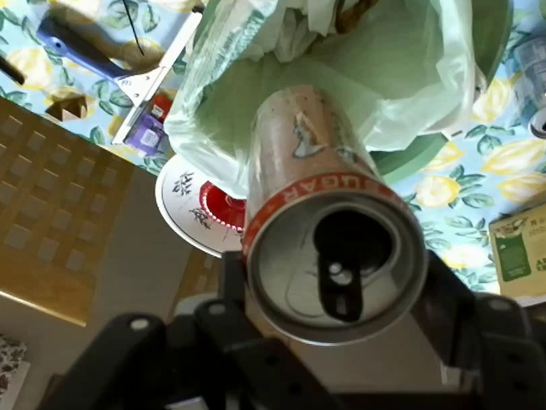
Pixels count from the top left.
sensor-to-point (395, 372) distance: 2219 mm
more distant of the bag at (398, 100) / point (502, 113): point (502, 113)
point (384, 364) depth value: 2198 mm
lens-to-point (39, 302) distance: 881 mm
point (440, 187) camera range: 838 mm
